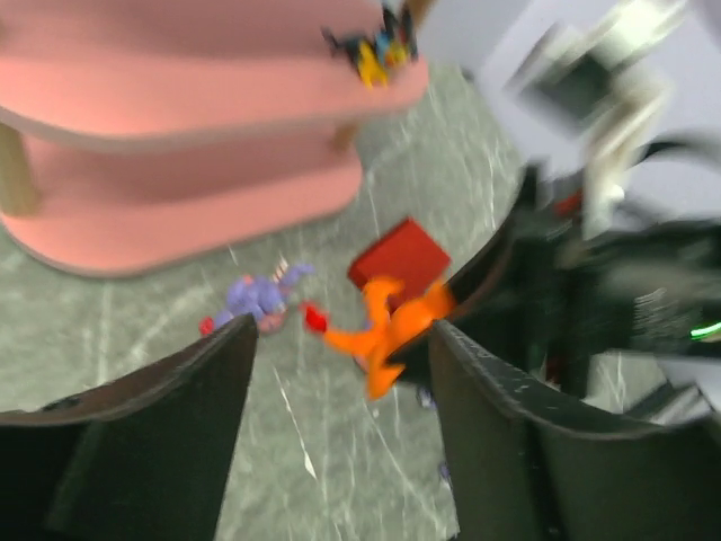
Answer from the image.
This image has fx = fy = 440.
Point to the flat red box. Don't guess: give unknown if it isn't shown.

x=400, y=254

distance from the spot at x=341, y=318 to the spot at x=319, y=276? Tell me briefly.

Close to 55 millimetres.

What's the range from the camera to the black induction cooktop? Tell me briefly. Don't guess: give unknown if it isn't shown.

unknown

From the camera, how far is the spot at x=464, y=73? Tell me briefly.

Somewhere near 931 millimetres.

